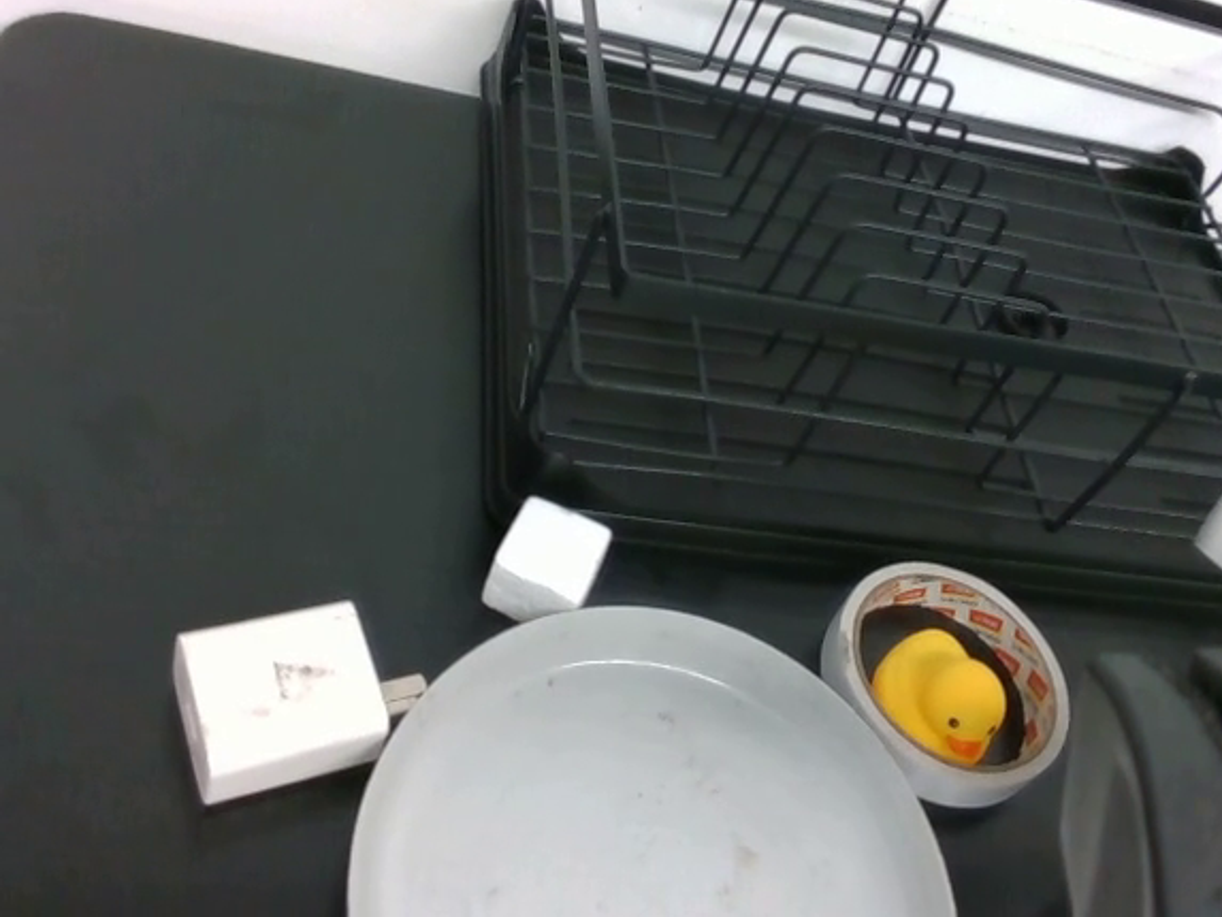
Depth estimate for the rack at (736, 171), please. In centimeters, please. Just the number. 68.5
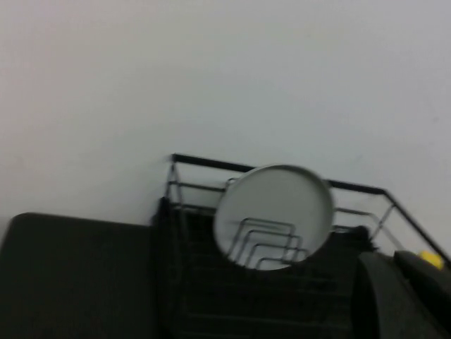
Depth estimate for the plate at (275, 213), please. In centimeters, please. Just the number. 68.5
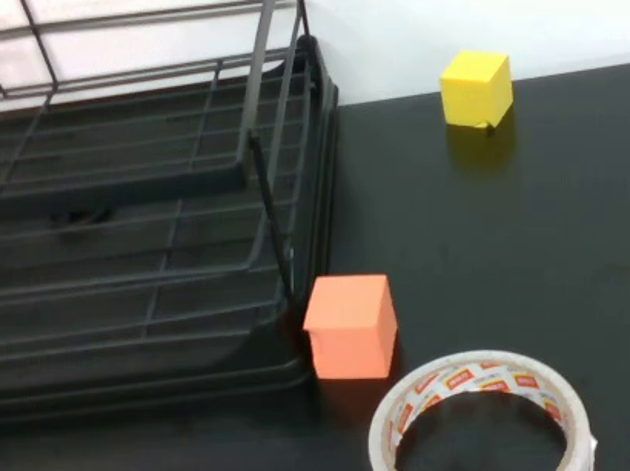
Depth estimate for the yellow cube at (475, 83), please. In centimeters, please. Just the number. 61.0
